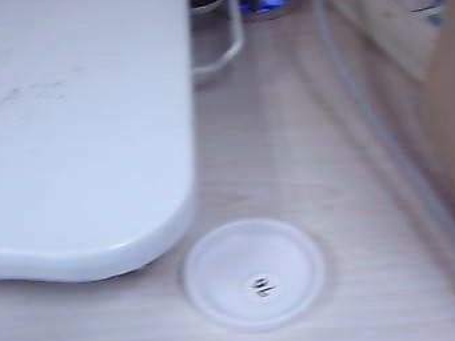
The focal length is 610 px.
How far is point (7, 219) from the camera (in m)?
0.269
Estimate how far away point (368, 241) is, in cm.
31.7
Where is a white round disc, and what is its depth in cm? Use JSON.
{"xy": [252, 276], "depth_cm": 30.4}
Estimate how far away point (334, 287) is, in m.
0.298
